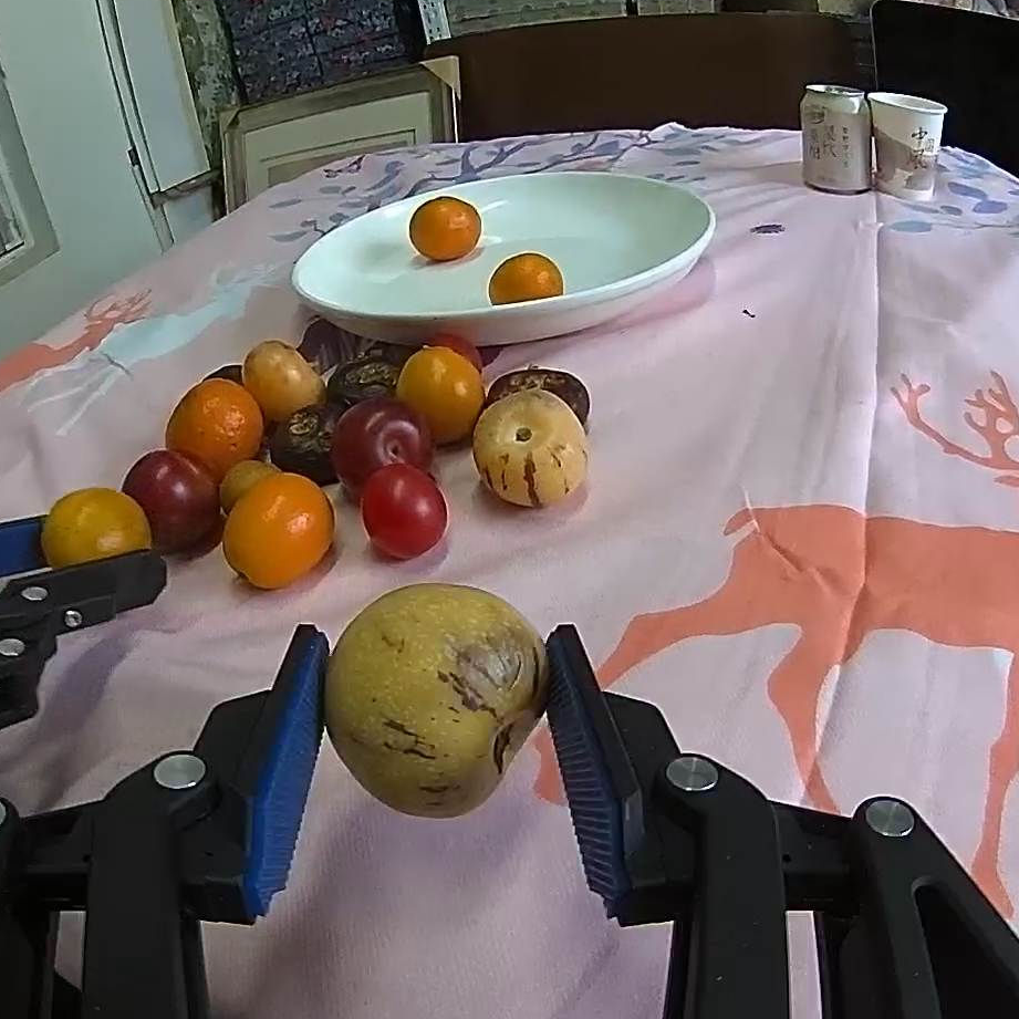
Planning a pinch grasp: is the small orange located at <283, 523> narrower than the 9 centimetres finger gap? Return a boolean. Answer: True
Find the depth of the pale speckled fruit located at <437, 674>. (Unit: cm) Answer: It's 10.4 centimetres away.
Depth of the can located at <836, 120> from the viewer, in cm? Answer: 43.6 centimetres from the camera.
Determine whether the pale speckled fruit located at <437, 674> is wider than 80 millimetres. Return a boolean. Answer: False
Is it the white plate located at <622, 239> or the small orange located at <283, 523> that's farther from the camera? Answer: That's the white plate.
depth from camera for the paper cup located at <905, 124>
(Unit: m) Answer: The camera is 0.398 metres from the paper cup located at <905, 124>.
